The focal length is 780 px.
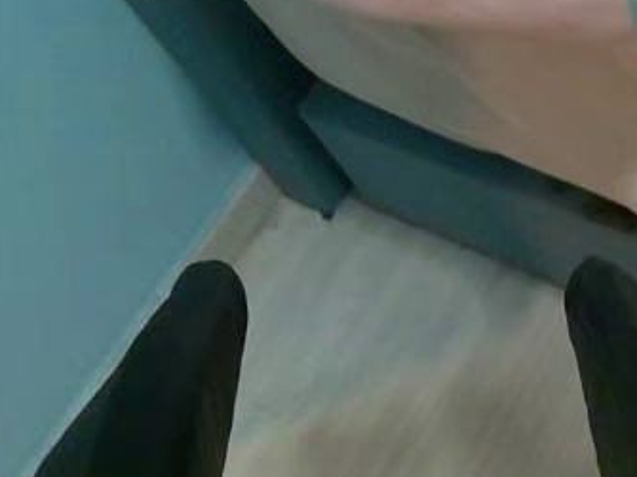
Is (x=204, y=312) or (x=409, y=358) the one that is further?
(x=409, y=358)

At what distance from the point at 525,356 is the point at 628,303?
0.687m

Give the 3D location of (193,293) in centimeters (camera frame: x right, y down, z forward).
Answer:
(-1.5, 0.6, 9.5)

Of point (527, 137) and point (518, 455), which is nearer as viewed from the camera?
point (527, 137)

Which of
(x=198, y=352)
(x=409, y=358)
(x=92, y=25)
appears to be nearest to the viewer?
(x=198, y=352)

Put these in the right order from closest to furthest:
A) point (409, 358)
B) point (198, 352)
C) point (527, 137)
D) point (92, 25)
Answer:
point (198, 352)
point (527, 137)
point (92, 25)
point (409, 358)

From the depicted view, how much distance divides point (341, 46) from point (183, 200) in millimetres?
344

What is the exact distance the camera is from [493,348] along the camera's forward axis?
77.0 centimetres

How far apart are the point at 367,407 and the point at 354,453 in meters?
0.045

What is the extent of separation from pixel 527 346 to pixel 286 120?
12.52 inches

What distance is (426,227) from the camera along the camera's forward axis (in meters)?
0.812

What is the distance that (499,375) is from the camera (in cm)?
75.7

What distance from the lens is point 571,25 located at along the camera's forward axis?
0.289 m

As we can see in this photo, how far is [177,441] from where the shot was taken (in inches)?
2.87

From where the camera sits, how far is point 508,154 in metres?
0.507

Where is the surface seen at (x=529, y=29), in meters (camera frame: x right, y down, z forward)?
(0.086, -0.086, 0.310)

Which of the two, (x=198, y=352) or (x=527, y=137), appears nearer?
(x=198, y=352)

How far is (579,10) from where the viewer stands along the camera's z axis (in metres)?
0.279

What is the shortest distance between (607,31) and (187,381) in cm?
24.9

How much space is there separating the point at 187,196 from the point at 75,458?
763mm

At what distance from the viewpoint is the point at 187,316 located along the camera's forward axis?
0.296ft

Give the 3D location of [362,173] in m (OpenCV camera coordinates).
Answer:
(0.042, -0.064, 0.760)

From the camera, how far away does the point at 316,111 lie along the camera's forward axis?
0.696 meters
